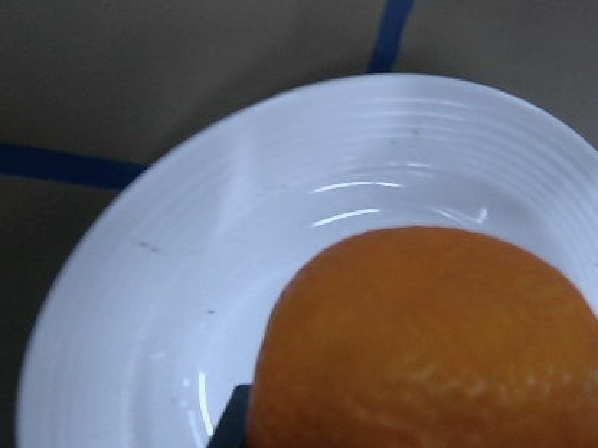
* **tool tip to the white round plate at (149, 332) along axis:** 0.047 m.
* **offset to the orange, gripper frame:** Right: 0.001 m, up: 0.025 m, back: 0.037 m.
* **TCP lateral offset to the white round plate:** Left: 0.079 m.
